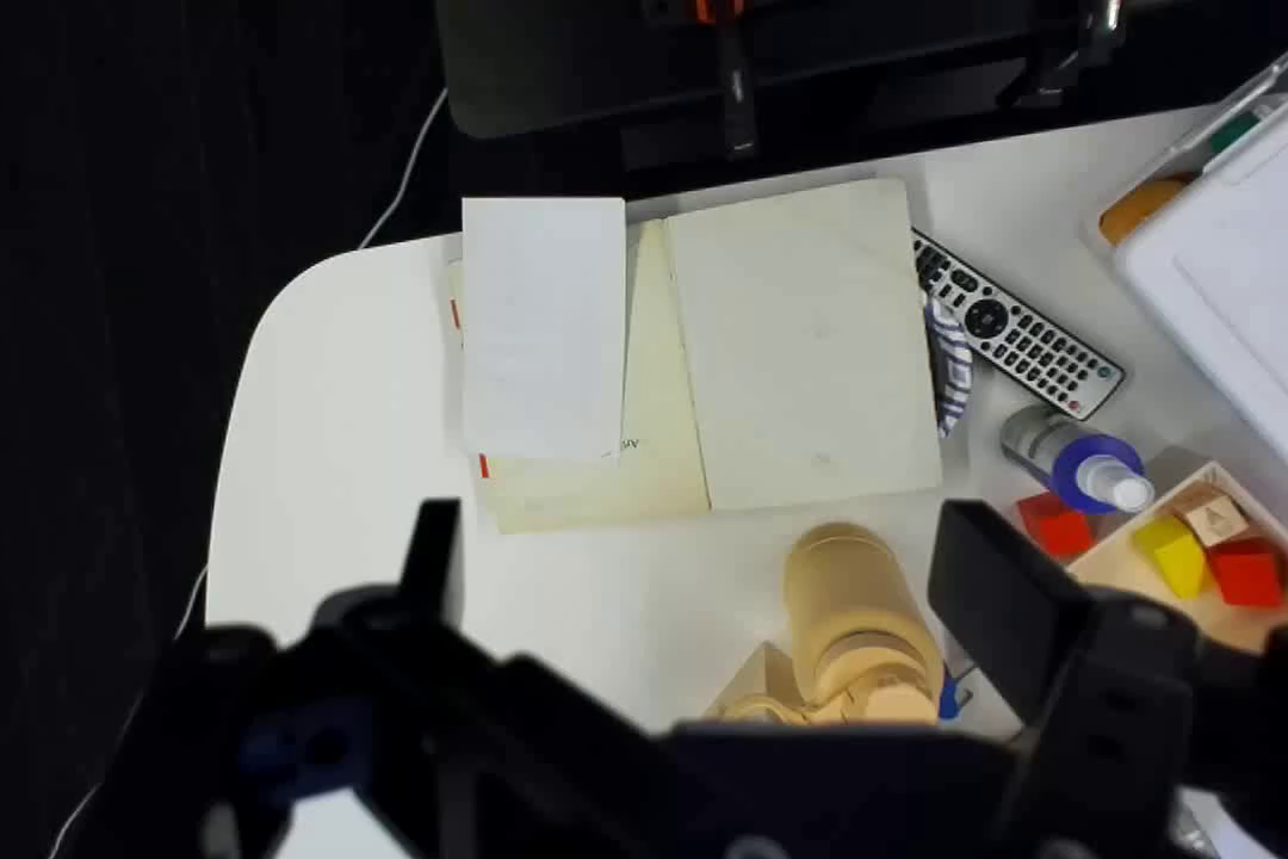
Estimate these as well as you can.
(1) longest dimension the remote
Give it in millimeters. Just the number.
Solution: 170
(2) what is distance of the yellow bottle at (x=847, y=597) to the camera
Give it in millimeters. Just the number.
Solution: 580
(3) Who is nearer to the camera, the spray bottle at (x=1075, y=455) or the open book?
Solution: spray bottle
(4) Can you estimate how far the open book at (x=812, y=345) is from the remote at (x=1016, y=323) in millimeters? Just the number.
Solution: 148
